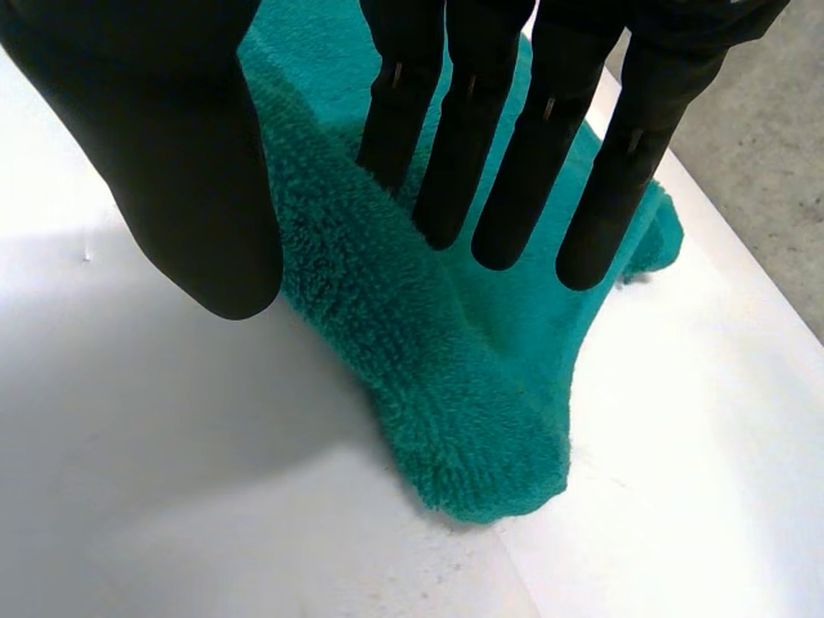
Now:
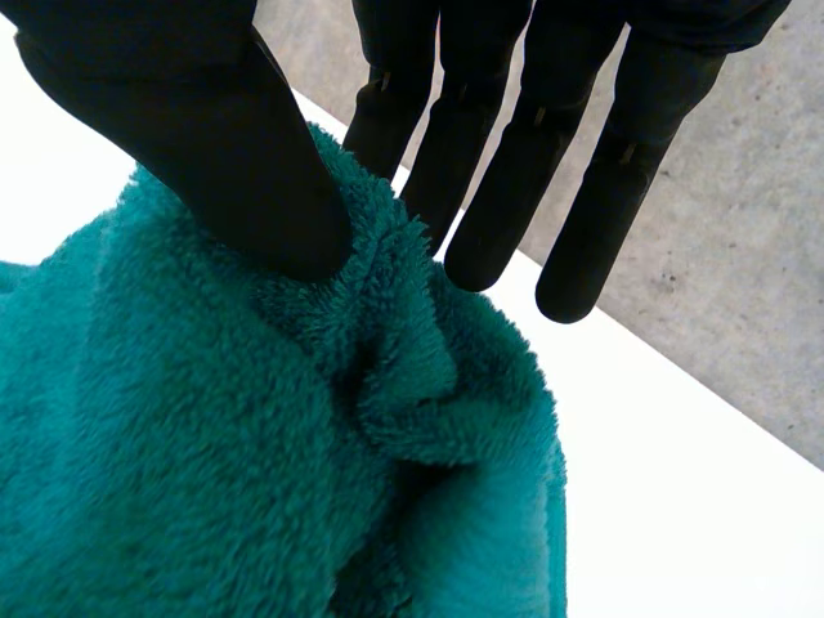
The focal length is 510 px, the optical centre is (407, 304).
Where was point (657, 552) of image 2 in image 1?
[731, 437]
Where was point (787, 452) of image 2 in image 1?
out of view
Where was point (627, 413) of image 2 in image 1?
[731, 318]
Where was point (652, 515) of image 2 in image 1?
[733, 407]
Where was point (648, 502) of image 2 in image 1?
[733, 396]
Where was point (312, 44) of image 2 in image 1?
out of view
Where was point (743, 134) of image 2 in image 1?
out of view
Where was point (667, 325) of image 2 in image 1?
[796, 256]
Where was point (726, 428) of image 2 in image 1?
[823, 372]
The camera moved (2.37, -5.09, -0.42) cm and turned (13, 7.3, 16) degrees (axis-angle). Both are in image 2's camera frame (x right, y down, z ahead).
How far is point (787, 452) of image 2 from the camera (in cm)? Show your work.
Match in image 1: out of view, so can't triangulate
Estimated depth ≈ 51.0 cm
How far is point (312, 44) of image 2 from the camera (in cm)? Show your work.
Match in image 1: out of view, so can't triangulate
Estimated depth ≈ 80.1 cm
